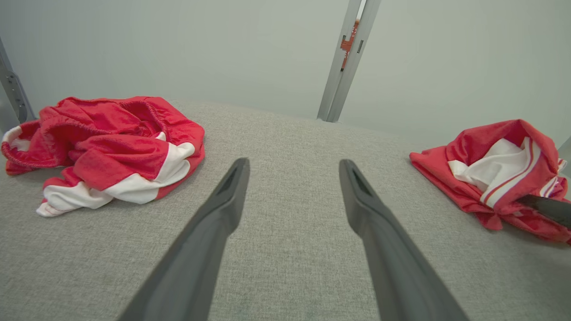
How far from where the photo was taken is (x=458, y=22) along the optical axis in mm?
598

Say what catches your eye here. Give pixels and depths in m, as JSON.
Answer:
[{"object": "metal post", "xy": [346, 56], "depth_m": 0.653}, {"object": "red garment", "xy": [495, 170], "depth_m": 0.272}]

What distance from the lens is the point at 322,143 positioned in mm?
355

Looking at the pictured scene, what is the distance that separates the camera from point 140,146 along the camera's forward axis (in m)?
0.203

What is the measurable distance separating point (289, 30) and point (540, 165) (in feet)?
1.931

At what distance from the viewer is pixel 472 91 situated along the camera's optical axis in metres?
0.712

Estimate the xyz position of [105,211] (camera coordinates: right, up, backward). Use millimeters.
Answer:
(-161, -46, -200)

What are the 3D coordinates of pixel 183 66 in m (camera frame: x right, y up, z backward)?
(-0.303, 0.281, -0.659)

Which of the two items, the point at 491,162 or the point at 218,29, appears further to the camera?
the point at 218,29

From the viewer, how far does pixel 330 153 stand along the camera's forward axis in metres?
0.335

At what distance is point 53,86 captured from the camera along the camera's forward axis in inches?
26.78

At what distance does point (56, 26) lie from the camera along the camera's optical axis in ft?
1.911

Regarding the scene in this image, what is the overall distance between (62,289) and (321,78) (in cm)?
69.1

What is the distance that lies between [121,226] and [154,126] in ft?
0.395

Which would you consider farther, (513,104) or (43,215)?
(513,104)

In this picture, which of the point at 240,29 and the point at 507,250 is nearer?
the point at 507,250

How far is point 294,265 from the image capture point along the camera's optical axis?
191 millimetres

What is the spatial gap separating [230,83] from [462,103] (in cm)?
76.8
